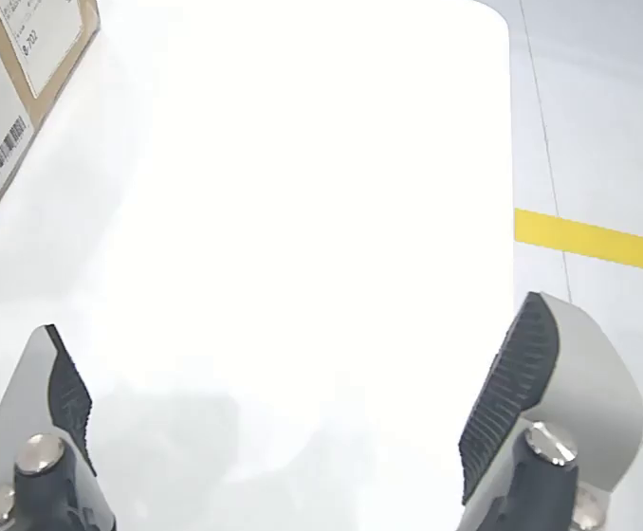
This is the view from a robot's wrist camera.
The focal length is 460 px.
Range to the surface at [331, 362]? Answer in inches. ~9.7 in
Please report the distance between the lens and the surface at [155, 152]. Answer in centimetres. ~29.2 cm
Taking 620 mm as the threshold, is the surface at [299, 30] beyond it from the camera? No
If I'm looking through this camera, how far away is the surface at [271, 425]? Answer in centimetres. ~22.7 cm
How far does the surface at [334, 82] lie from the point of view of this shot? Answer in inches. ~13.6 in
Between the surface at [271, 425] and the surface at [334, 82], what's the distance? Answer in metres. ~0.247 m
